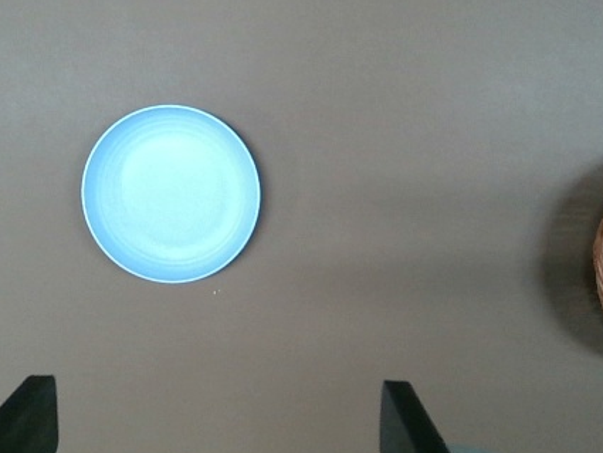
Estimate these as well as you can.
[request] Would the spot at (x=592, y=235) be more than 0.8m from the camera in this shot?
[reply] No.
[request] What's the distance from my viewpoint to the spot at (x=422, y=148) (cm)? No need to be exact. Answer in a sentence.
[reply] Looking through the camera, the spot at (x=422, y=148) is about 63cm away.
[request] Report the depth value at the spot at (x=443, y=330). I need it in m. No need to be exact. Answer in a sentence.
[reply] The spot at (x=443, y=330) has a depth from the camera of 0.67m.
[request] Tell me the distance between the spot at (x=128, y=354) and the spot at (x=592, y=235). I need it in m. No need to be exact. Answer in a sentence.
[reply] The actual distance between the spot at (x=128, y=354) and the spot at (x=592, y=235) is close to 0.56m.
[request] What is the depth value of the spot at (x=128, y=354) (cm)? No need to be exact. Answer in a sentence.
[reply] The camera sees the spot at (x=128, y=354) at a depth of 65cm.
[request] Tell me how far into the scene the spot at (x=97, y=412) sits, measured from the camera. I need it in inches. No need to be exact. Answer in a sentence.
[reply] The distance between the lens and the spot at (x=97, y=412) is 26in.
